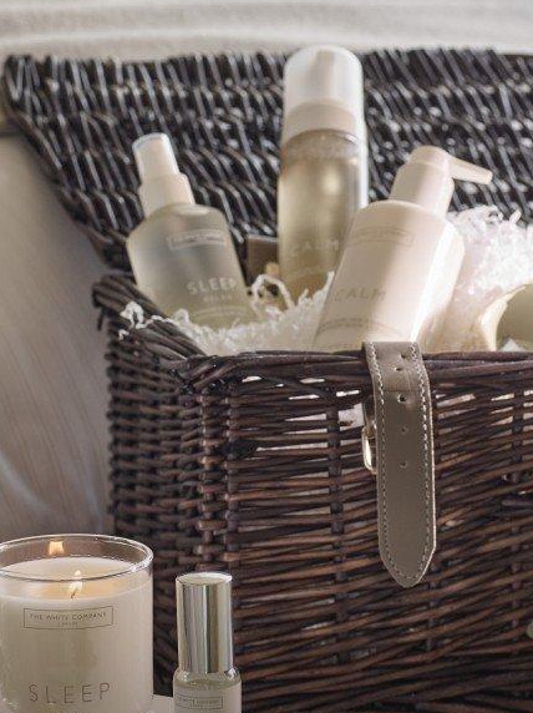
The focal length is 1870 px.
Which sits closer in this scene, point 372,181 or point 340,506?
point 340,506

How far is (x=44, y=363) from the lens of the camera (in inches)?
43.8

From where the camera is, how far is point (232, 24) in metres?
1.51

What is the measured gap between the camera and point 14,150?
1.22 m

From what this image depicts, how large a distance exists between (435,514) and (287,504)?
0.23 ft

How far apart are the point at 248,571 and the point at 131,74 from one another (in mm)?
505

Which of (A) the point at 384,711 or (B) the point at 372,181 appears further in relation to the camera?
(B) the point at 372,181

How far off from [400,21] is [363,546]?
2.64 ft

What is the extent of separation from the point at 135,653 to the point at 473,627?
10.2 inches

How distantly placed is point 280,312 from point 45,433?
0.17 m

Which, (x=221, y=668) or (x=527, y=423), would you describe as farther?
(x=527, y=423)

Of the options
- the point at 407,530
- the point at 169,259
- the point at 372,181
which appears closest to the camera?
the point at 407,530

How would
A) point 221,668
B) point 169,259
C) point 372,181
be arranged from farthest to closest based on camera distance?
1. point 372,181
2. point 169,259
3. point 221,668

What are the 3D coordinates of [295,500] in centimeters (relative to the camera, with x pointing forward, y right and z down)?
(89, 1, 7)

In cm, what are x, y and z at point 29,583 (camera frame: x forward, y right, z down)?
(74, -9, 9)

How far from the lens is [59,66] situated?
1.26m

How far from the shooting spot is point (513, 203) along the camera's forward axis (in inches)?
51.6

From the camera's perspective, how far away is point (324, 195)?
1.06 meters

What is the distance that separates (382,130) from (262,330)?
14.8 inches

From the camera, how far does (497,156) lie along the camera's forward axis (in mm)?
1351

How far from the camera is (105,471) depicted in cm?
113

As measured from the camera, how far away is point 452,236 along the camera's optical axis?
0.95 meters

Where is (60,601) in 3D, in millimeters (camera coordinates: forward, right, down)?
(731, -80, 95)
